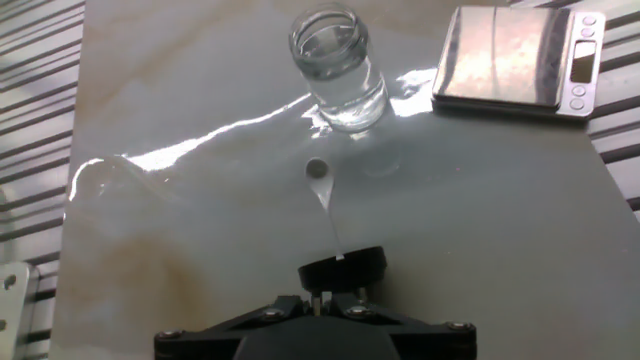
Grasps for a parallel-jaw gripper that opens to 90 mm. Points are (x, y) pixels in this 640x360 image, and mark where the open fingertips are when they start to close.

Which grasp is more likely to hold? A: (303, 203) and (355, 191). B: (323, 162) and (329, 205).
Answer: A

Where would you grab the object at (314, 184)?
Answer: [[304, 202], [353, 192]]

